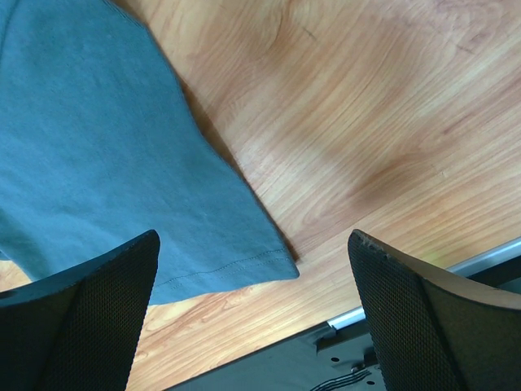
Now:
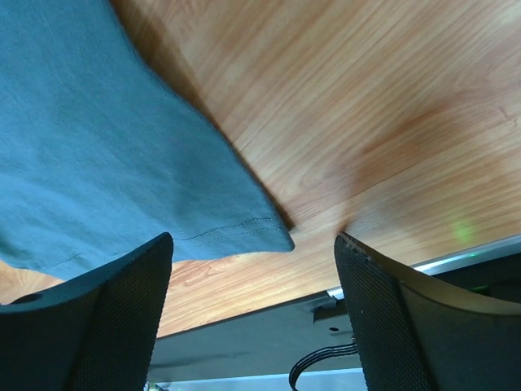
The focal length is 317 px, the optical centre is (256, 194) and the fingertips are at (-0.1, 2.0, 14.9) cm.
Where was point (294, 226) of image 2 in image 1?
[298, 258]
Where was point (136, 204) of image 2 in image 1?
[174, 241]
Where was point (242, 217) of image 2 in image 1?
[258, 250]
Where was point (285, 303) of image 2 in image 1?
[290, 337]
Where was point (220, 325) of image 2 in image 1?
[229, 367]
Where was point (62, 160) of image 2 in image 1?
[122, 206]
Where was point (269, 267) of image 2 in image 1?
[277, 299]
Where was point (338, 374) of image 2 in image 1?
out of view
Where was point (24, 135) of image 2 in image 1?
[100, 186]
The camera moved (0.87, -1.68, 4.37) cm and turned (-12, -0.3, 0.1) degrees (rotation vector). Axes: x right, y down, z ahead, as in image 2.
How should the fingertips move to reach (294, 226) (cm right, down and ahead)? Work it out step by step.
In image 1: (298, 258)
Lens distortion: small
Corrected for the turn = (298, 258) rotated by (12, 0.3, -0.1) degrees = (299, 191)
Shift in y = 191 − 226 = -35 px
Pixels from centre = 191 − 194 = -3 px
Depth = (focal length × move down − pixels from centre × move ahead) ÷ shift = (317 × (-1.68) − (-3) × 4.37) ÷ (-35) = (-532.56 − (-13.11)) ÷ (-35) = -519.45 ÷ (-35) = 14.8 cm
Right of the camera = (x − centre x) × depth ÷ focal length = (294 − 256) × 14.8 ÷ 317 = 1.8 cm
Down from the camera = (y − centre y) × depth ÷ focal length = (226 − 194) × 14.8 ÷ 317 = 1.5 cm
From the fingertips = (right, down, depth) − fingertips = (1.8, 1.5, 14.8) − (-0.1, 2.0, 14.9) = (1.9, -0.5, -0.1) cm
Is that point where the fingertips would close? yes
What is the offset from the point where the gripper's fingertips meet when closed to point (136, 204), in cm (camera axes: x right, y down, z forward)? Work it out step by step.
In image 1: (174, 241)
Lens distortion: small
Corrected for the turn = (174, 241) rotated by (12, 0.3, -0.1) degrees = (177, 174)
Shift in x = 177 − 136 = 41 px
Pixels from centre = 177 − 256 = -79 px
Depth = (focal length × move right − pixels from centre × move ahead) ÷ shift = (317 × 0.87 − (-79) × 4.37) ÷ 41 = (275.79 − (-345.23)) ÷ 41 = 621.02 ÷ 41 = 15.1 cm
Right of the camera = (x − centre x) × depth ÷ focal length = (136 − 256) × 15.1 ÷ 317 = -5.7 cm
Down from the camera = (y − centre y) × depth ÷ focal length = (204 − 194) × 15.1 ÷ 317 = 0.5 cm
From the fingertips = (right, down, depth) − fingertips = (-5.7, 0.5, 15.1) − (-0.1, 2.0, 14.9) = (-5.6, -1.5, 0.2) cm
Is that point where the fingertips would close? no
